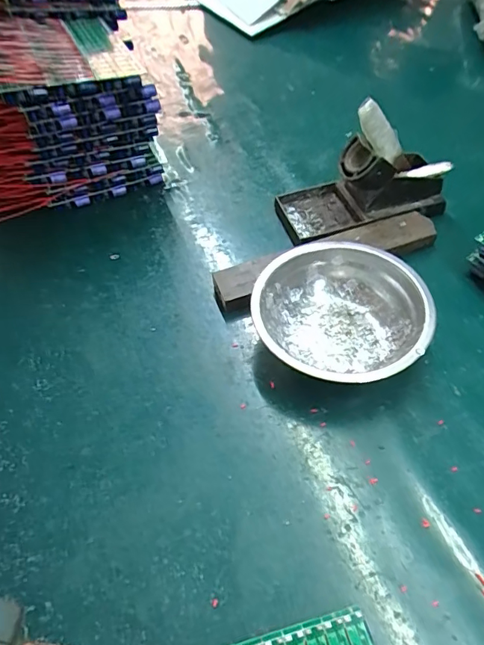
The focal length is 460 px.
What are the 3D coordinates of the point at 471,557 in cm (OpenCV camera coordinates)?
(13.2, 13.5, 26.5)

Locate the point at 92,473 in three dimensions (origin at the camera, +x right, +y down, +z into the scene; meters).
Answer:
(-0.101, 0.102, 0.310)

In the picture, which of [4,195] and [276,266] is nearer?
[276,266]

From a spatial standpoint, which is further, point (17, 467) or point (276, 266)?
point (276, 266)

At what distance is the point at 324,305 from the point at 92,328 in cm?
19.4

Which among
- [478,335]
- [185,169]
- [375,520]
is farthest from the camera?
[185,169]

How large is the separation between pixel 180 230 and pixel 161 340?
0.433ft

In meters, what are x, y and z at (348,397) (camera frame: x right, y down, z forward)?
(0.077, 0.054, 0.334)

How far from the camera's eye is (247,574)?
267 millimetres

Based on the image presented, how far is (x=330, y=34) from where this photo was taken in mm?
683

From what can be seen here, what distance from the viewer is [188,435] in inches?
12.74

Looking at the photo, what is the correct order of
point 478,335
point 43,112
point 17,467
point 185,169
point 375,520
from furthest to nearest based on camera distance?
point 185,169 → point 43,112 → point 478,335 → point 17,467 → point 375,520

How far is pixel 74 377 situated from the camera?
35.4 cm

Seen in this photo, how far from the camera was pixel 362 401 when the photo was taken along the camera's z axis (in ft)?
1.085

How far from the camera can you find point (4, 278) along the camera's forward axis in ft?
1.382

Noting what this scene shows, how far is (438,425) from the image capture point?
0.317 meters

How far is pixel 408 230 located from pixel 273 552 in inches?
11.35

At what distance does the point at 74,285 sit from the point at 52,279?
24 millimetres

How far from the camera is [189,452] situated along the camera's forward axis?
315 mm

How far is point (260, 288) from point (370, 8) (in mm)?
701

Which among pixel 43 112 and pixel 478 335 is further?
pixel 43 112

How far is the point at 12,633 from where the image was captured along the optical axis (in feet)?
0.541

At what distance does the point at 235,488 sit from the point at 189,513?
0.032 metres
